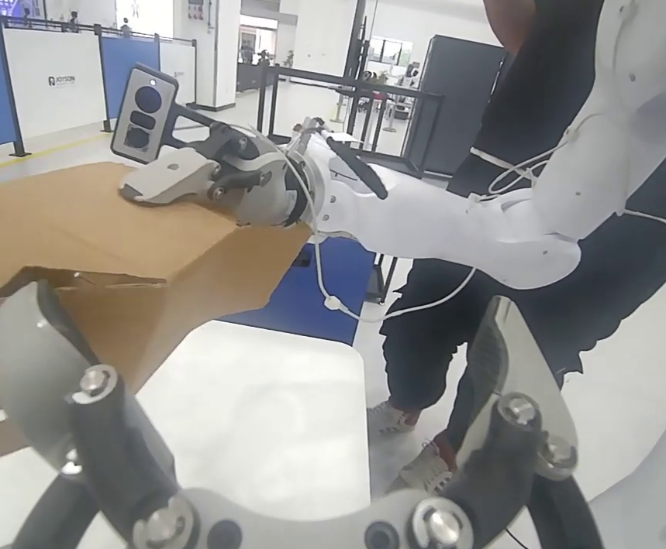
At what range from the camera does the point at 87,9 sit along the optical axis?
5279 mm

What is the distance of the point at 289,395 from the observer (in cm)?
58.6

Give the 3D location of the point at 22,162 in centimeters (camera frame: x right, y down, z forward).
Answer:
(-278.1, -100.6, 305.4)

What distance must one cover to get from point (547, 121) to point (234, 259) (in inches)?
23.76

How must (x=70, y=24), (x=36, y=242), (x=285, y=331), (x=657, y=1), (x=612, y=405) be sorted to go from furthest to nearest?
(x=70, y=24)
(x=612, y=405)
(x=285, y=331)
(x=657, y=1)
(x=36, y=242)

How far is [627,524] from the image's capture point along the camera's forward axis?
0.833 ft

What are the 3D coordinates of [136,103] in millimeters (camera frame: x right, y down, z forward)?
(-142, -124, 256)

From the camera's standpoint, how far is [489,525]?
63 millimetres

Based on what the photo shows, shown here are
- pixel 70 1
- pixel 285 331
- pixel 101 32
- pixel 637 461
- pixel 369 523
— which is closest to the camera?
pixel 369 523

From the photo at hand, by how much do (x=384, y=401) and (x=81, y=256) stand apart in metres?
1.34

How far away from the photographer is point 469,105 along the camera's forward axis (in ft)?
12.74

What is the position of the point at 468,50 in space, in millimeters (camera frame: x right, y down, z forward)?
(1351, -2231, 3756)

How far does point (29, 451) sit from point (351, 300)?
2.018 feet

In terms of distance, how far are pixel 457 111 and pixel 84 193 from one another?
4373mm

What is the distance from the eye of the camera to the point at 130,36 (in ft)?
14.40

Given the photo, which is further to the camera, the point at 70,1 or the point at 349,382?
the point at 70,1

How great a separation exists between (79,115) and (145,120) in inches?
186.55

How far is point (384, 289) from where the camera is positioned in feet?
6.64

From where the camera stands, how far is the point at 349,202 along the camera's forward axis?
0.36 metres

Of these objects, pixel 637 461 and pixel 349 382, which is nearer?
pixel 349 382

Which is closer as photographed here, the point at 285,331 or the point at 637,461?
the point at 285,331

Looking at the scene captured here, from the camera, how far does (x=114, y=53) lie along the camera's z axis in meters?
4.16

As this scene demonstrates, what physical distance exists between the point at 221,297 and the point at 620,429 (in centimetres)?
203.0
